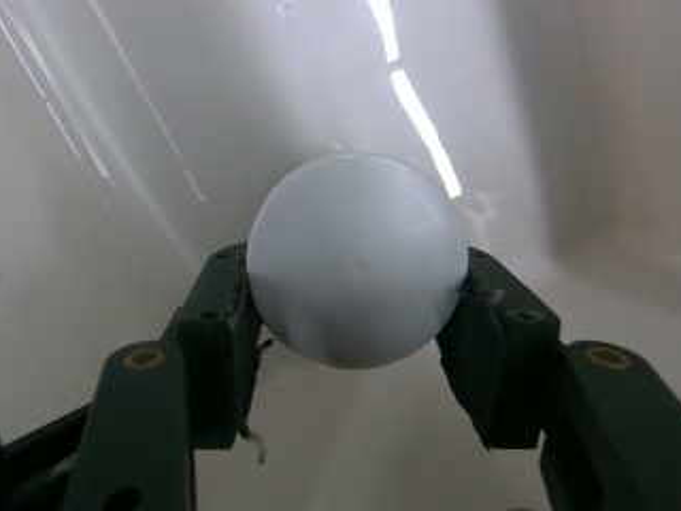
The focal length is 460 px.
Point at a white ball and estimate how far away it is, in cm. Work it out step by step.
Location: (356, 260)
Edge pixels: (247, 260), (467, 260)
Size in the image = 467 − 247 = 220 px
Real size ≈ 4.2 cm
Distance from the camera = focal length × real size / size in the image = 460 × 4.2 / 220 = 8.8 cm
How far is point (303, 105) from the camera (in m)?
0.137
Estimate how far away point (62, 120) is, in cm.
13.6
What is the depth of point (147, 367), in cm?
6.7
